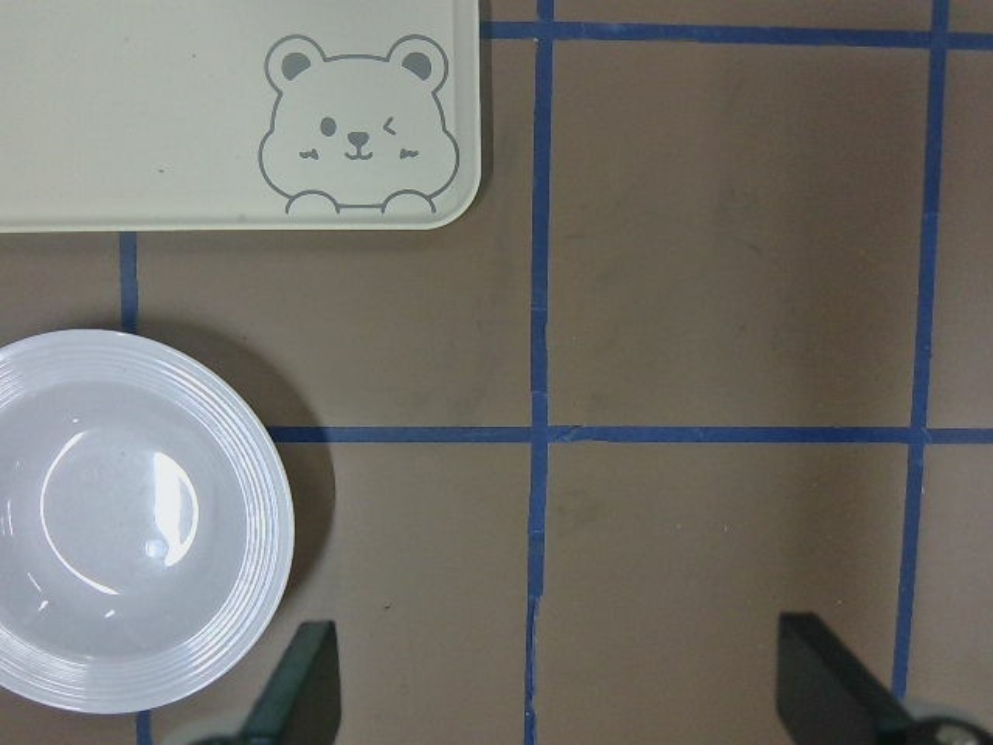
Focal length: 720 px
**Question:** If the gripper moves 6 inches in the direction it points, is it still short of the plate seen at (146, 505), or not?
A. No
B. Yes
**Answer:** B.

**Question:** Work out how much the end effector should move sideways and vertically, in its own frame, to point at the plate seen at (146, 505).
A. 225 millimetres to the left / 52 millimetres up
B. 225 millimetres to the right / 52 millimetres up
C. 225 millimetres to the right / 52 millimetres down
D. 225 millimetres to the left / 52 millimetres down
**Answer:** D.

